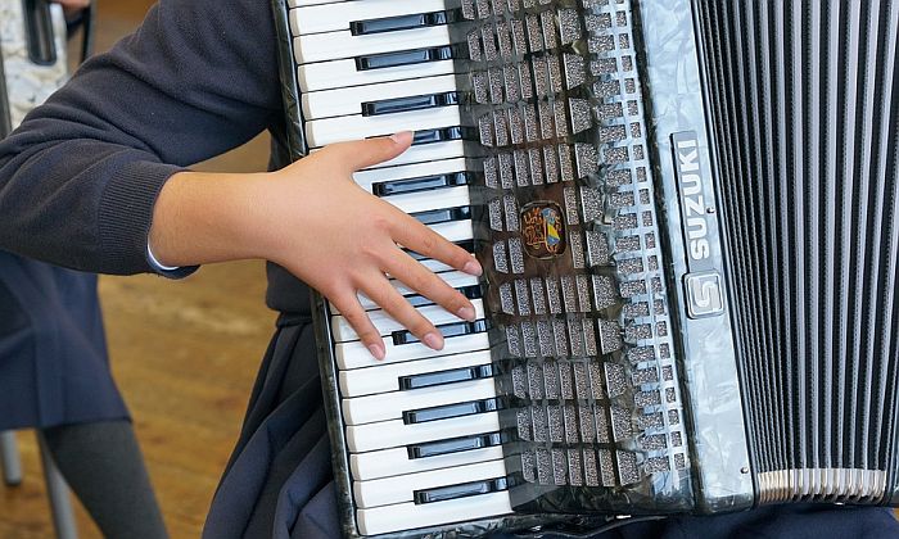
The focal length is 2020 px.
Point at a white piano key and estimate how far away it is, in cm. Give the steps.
Pixel: (364, 77)
Edge pixels: (297, 77), (455, 68)
Span in the image = sqrt((455 - 297)^2 + (77 - 68)^2) = 158 px
Actual span: about 11.0 cm
Depth = focal length * actual span / span in the image = 2020 * 11.0 / 158 = 140.6 cm
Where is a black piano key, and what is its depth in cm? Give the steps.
Pixel: (402, 22)
Edge pixels: (349, 28), (459, 16)
Span in the image = sqrt((459 - 349)^2 + (28 - 16)^2) = 111 px
Actual span: about 7.7 cm
Depth = focal length * actual span / span in the image = 2020 * 7.7 / 111 = 140.1 cm
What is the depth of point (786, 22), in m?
1.35
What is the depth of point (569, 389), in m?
1.38
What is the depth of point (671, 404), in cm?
134.2
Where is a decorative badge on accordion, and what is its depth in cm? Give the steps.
Pixel: (698, 230)
Edge pixels: (685, 131), (708, 316)
Span in the image = sqrt((708 - 685)^2 + (316 - 131)^2) = 186 px
Actual span: about 12.3 cm
Depth = focal length * actual span / span in the image = 2020 * 12.3 / 186 = 133.6 cm
